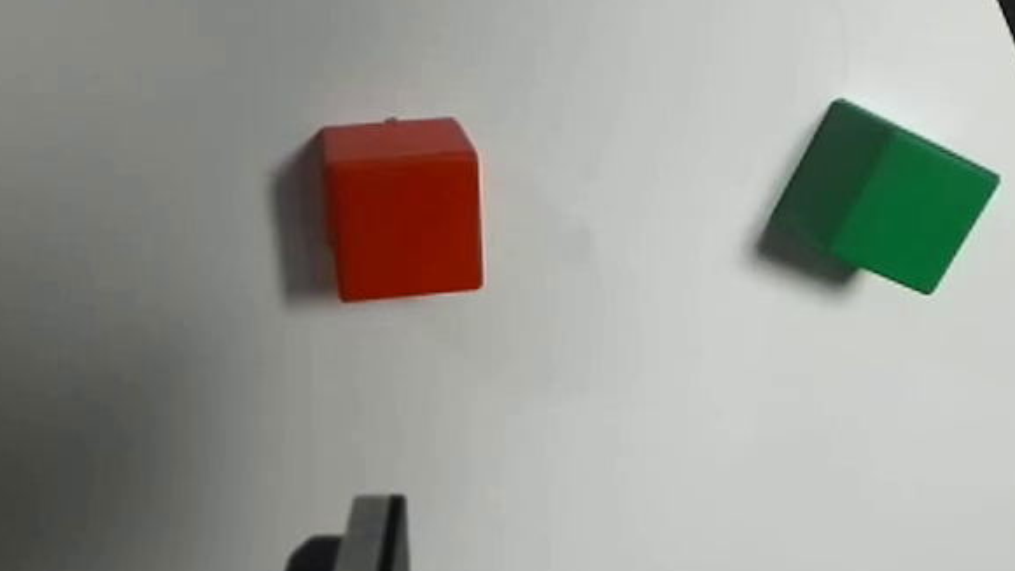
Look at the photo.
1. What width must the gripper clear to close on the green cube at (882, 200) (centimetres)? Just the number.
6.7
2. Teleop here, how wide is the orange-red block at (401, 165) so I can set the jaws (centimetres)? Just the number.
5.0
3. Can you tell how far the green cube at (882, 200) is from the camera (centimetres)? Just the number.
43.0
